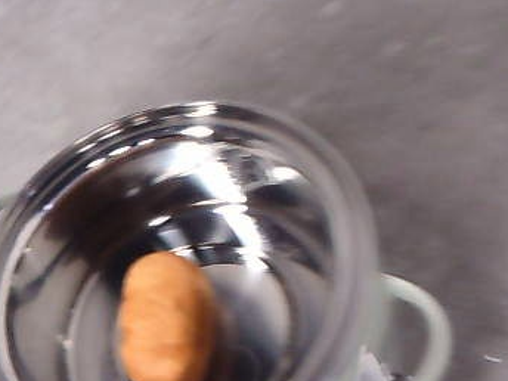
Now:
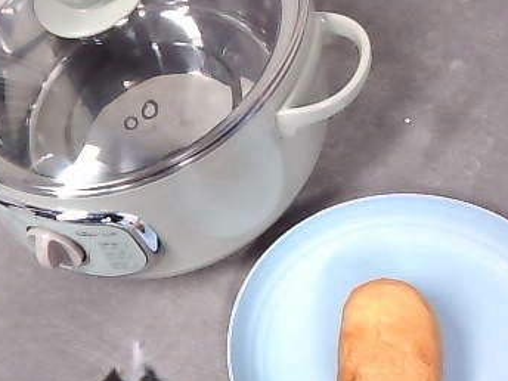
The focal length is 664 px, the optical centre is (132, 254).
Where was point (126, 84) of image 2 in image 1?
hidden
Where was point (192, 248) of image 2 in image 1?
out of view
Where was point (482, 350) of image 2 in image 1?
out of view
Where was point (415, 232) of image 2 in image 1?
out of view
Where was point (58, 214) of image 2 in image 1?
out of view
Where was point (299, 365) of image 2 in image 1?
out of view
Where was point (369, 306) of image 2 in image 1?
out of view
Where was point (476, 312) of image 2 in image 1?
out of view
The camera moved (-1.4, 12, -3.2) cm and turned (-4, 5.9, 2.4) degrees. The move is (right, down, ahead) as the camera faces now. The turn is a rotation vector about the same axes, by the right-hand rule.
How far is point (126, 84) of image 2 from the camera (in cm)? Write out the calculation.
In image 1: hidden, so can't triangulate
Depth ~ 53.4 cm
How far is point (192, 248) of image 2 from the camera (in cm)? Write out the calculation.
In image 1: out of view, so can't triangulate
Depth ~ 41.0 cm
